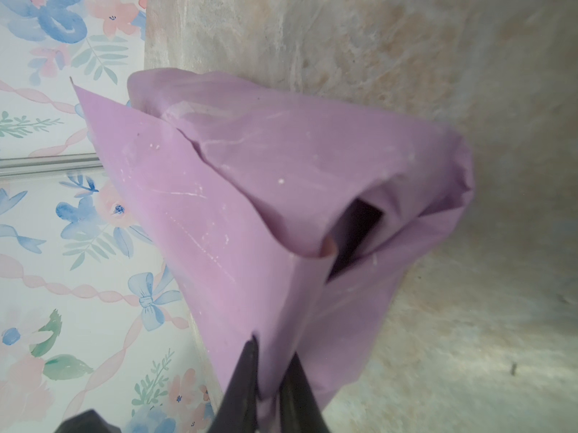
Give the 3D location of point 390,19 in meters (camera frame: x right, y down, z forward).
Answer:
(0.042, -0.077, 0.106)

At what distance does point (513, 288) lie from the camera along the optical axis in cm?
9.3

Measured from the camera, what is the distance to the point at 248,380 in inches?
2.81

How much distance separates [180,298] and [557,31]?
2.410ft

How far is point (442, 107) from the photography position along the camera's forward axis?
0.098m

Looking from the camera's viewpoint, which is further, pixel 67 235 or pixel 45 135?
pixel 67 235

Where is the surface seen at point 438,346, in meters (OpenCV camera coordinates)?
(0.068, 0.056, 0.118)

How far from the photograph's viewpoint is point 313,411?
0.204 feet

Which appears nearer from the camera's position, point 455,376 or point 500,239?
point 500,239

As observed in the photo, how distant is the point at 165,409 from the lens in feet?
1.822

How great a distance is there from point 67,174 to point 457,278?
0.844 metres

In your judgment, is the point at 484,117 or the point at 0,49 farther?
the point at 0,49

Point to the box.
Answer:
(357, 224)

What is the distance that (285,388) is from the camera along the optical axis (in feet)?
0.231

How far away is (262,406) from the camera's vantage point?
7.5 centimetres

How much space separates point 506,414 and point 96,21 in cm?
61.7

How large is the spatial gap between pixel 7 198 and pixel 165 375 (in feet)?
1.813

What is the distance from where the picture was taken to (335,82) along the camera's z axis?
0.132 meters
